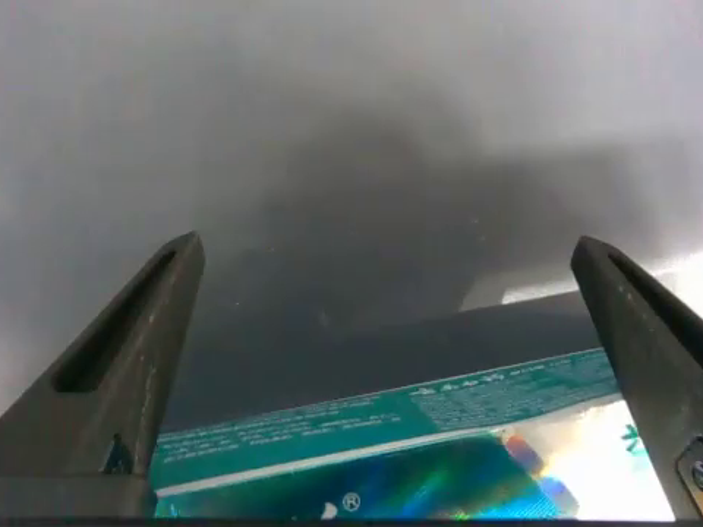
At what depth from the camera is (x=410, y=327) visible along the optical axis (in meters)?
0.152

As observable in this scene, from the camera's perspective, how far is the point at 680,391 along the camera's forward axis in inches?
3.28

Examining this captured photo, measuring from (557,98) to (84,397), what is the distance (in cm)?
16.4

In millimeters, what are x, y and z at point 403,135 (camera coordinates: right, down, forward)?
(18, -42, 157)

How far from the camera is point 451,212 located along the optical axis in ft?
0.513

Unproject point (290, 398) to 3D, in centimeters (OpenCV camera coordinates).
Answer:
(-1.8, 4.2, 14.7)

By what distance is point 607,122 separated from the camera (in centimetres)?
16.7

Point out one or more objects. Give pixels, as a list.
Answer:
- box (399, 454)

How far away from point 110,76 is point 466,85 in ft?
0.369

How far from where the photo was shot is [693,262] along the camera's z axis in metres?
0.168

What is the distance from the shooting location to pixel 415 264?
0.502ft

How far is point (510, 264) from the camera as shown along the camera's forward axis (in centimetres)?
15.8

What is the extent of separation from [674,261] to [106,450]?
0.591 ft

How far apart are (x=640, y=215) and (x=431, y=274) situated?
3.11 inches

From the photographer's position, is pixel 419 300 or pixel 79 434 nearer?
pixel 79 434

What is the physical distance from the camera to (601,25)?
170 mm

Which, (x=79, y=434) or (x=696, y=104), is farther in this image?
(x=696, y=104)
